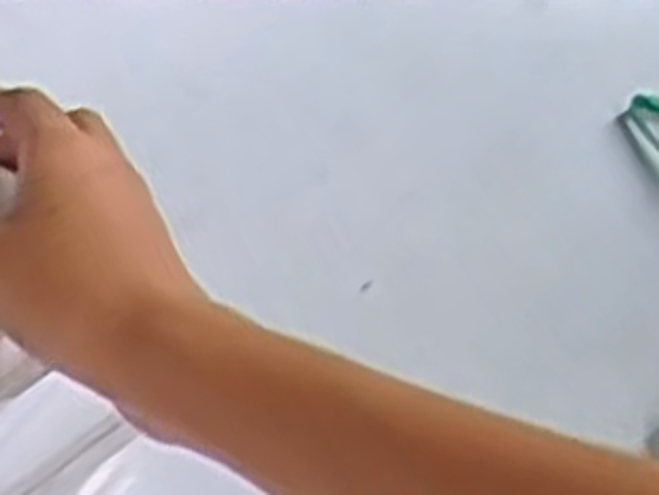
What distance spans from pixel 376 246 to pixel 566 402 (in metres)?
0.132

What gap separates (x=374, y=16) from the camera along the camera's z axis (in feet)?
2.978

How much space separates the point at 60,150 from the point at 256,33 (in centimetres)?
47.8

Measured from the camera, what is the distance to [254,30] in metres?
0.885

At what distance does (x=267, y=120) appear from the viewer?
0.843m

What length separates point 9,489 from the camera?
57.3cm

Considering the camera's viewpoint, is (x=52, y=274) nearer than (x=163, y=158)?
Yes

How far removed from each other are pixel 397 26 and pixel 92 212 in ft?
1.742

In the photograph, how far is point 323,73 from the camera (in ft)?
2.856

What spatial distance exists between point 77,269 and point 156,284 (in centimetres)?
2.1

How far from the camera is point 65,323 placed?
1.218ft

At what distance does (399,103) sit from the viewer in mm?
859

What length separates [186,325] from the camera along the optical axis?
36.1 cm

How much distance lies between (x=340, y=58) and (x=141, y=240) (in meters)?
0.503

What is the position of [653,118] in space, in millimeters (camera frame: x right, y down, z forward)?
(179, -72, 843)

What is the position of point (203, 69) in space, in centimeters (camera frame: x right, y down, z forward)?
(-7.2, -10.2, 86.1)

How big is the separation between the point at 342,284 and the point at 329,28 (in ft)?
0.626

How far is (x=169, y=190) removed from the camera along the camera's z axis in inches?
31.79

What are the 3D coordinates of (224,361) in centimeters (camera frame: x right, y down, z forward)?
(-2.4, 2.6, 35.0)
